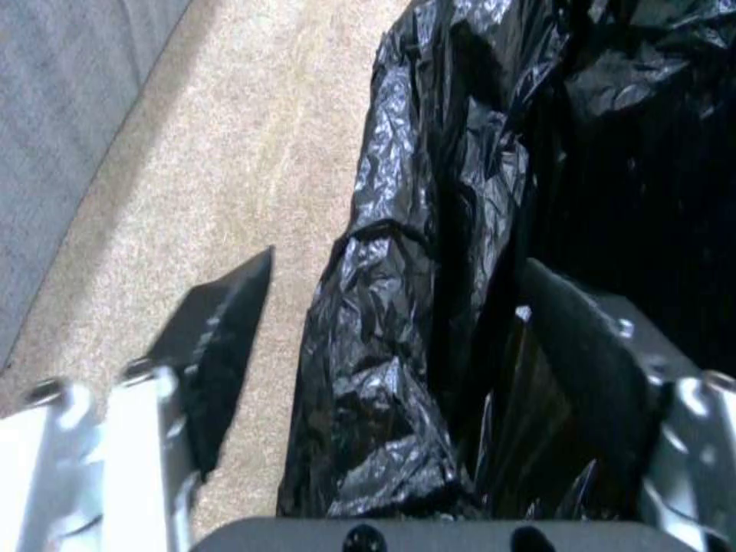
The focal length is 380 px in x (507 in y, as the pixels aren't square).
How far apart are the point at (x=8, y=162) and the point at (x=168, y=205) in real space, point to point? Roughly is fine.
13 cm.

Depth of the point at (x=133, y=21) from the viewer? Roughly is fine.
40 cm.

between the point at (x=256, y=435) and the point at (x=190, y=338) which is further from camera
The point at (x=256, y=435).

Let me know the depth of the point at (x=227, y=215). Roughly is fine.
40 cm.

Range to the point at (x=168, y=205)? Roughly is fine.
39 cm.

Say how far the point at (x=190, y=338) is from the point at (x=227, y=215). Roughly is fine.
33 cm.

